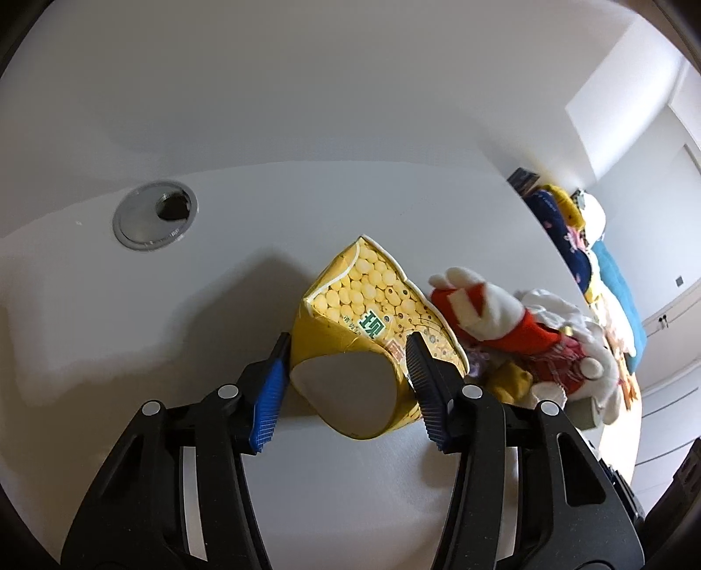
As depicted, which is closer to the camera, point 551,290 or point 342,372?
point 342,372

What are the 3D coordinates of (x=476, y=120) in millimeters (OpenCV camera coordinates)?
(167, -214, 293)

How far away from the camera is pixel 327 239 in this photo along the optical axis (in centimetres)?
20.7

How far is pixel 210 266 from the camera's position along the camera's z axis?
15.6 centimetres

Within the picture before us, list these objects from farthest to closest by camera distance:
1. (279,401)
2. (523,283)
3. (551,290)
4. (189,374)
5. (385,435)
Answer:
(551,290)
(523,283)
(385,435)
(189,374)
(279,401)

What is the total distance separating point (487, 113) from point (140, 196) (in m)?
0.41

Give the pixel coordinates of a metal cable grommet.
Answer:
(154, 217)

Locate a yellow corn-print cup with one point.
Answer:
(373, 316)

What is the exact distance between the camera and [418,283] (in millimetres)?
222

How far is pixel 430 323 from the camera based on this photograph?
0.492 feet

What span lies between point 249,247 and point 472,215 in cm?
28.2

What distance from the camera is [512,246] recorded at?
1.119ft

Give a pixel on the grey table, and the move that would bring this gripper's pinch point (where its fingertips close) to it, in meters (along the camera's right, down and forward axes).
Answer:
(219, 307), offset (-0.079, -0.018, 0.016)

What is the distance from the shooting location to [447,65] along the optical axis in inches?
7.59

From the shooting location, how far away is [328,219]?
0.22 m

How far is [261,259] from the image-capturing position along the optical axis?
0.573 feet

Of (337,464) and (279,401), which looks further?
(337,464)

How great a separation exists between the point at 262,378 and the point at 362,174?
0.24 meters

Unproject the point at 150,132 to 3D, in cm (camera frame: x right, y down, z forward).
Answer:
(-14.4, -10.4, 13.0)

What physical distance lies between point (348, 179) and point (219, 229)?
13.8 cm
